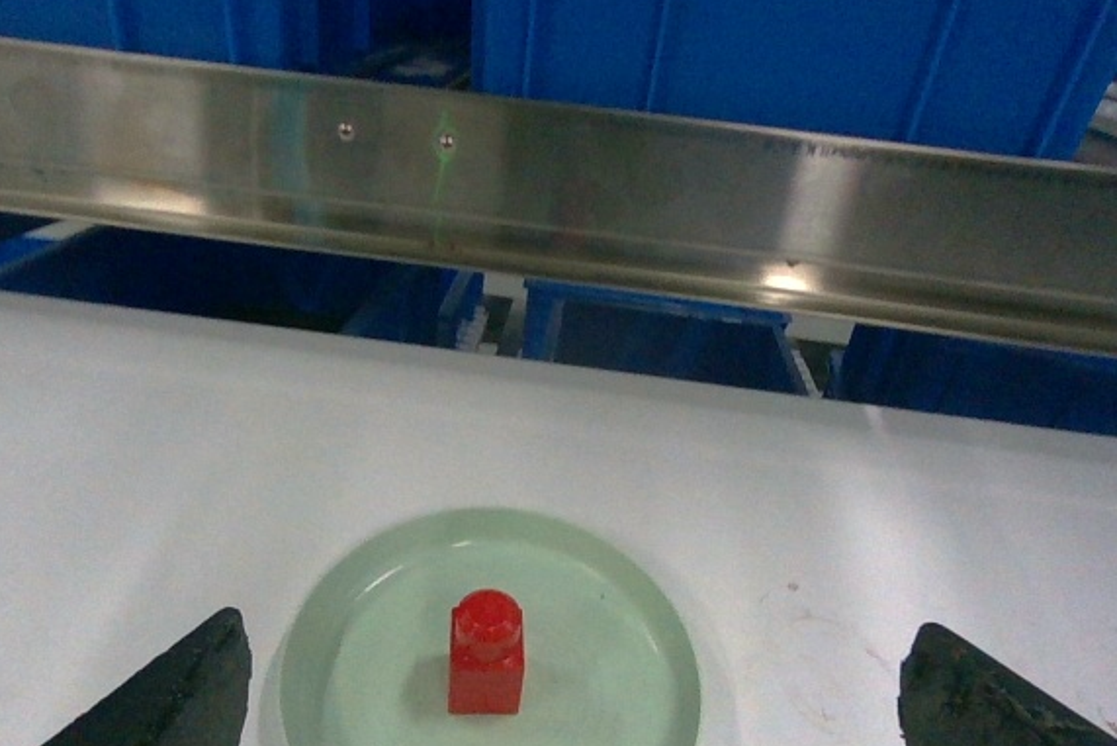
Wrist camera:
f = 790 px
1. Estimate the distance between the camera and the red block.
I'd say 31.1 centimeters.
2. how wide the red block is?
I'd say 3.0 centimeters.
